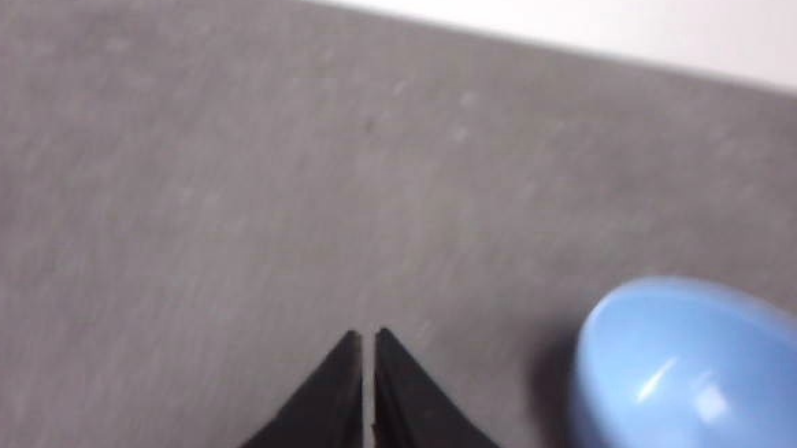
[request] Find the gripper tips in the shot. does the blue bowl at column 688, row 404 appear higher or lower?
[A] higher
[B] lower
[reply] B
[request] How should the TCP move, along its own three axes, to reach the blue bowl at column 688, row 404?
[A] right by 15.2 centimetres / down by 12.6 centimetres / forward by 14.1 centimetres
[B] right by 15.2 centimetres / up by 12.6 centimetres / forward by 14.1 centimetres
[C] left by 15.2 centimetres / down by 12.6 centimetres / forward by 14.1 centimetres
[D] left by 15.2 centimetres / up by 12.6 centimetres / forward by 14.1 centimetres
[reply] A
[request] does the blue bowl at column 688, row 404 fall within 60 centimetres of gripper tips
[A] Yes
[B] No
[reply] A
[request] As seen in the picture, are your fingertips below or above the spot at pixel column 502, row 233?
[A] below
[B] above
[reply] A
